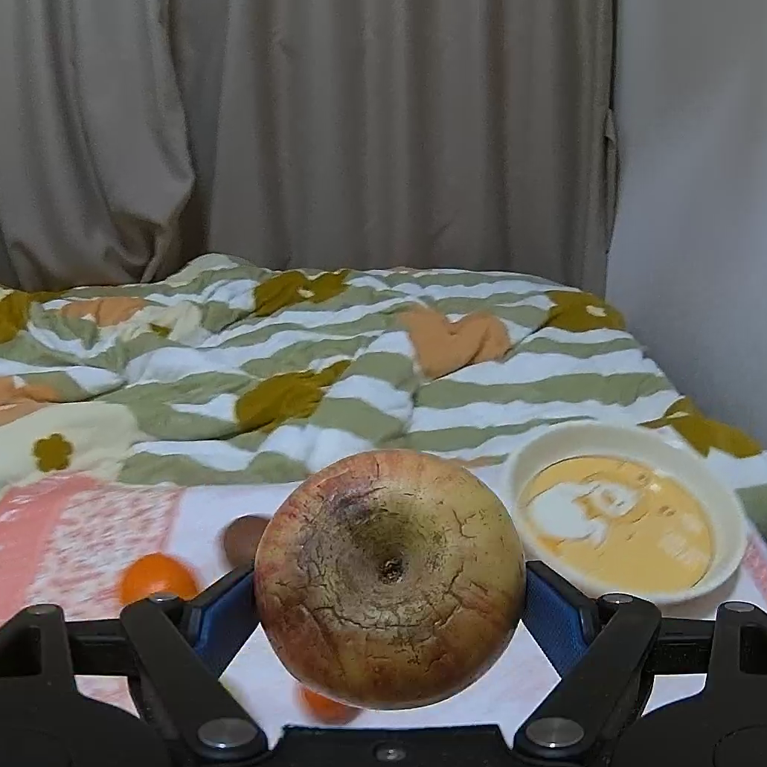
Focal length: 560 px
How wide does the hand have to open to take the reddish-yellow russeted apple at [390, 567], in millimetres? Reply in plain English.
The reddish-yellow russeted apple at [390, 567] is approximately 64 millimetres in width.

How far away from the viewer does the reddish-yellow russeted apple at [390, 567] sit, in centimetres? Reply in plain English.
The reddish-yellow russeted apple at [390, 567] is at a depth of 12.5 centimetres.

